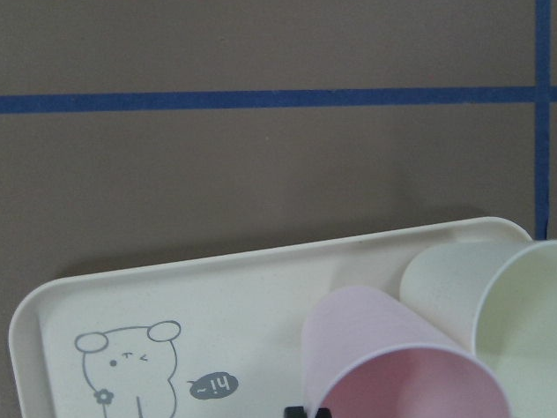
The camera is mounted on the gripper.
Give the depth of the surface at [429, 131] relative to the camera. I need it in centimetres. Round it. That's 25 cm.
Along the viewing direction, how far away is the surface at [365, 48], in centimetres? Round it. About 24 cm from the camera.
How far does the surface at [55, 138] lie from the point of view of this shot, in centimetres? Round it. Its depth is about 23 cm.
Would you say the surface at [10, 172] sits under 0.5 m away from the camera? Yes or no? Yes.
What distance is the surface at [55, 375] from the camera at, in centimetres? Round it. Roughly 23 cm from the viewpoint.
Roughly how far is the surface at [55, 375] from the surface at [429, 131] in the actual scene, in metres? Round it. It's about 0.26 m.
